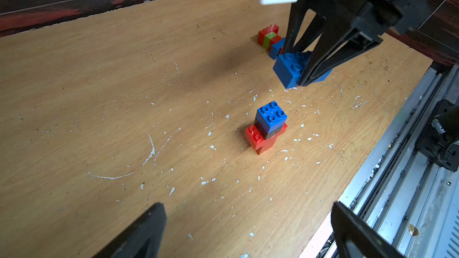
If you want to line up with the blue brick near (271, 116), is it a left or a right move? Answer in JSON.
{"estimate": "right"}
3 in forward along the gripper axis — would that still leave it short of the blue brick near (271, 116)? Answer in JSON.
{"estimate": true}
